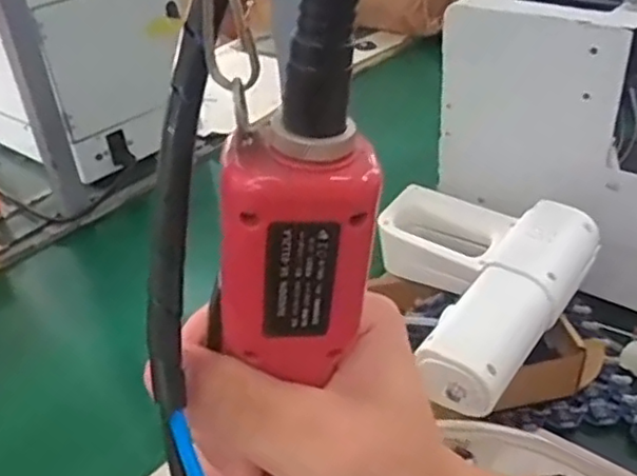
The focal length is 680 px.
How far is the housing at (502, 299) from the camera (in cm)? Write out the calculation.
Edges: (473, 204), (473, 417)
Actual size ≈ 17.9 cm
Size in the image = 417 - 204 = 213 px
Depth = focal length * actual size / size in the image = 680 * 17.9 / 213 = 57.1 cm
